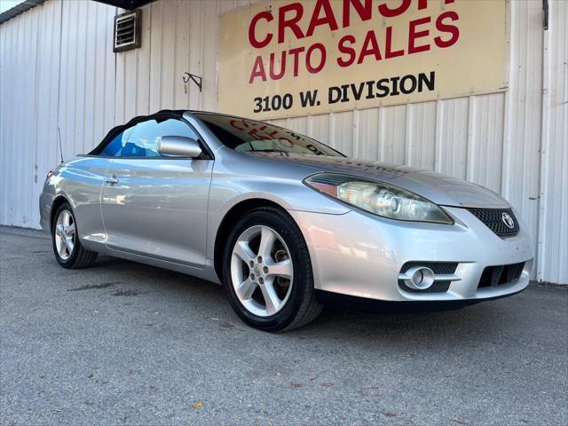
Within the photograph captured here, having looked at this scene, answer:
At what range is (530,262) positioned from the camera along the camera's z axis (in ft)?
9.94

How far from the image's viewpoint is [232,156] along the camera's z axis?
3.21 meters

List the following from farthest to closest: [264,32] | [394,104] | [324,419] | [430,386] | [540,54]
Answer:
1. [264,32]
2. [394,104]
3. [540,54]
4. [430,386]
5. [324,419]

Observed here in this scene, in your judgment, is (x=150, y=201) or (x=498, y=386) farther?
(x=150, y=201)

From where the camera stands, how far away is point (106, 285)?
4.21m

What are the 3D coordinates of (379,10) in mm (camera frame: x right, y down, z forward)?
(1133, -2407, 5719)

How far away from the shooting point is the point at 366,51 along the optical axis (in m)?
5.84

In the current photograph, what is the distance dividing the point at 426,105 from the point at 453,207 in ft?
10.1

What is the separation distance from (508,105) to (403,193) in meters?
3.03

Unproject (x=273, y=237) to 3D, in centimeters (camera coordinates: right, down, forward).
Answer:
(-6, 15, 288)

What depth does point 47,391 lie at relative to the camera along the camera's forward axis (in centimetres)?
211

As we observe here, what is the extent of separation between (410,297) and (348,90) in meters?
4.10

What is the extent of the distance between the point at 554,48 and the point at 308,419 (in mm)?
4519

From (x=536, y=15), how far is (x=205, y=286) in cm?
418

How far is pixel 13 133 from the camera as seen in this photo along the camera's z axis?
37.3 ft

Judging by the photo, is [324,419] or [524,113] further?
[524,113]

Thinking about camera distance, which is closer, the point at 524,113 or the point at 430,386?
the point at 430,386

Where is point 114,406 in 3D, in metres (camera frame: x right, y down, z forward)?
(-0.70, 0.80, 1.99)

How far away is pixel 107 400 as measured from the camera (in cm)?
203

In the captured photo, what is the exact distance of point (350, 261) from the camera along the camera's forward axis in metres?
2.51

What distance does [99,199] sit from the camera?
4.23 m

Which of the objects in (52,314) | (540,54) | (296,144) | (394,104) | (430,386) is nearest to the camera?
(430,386)

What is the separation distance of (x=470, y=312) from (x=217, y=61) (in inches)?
222
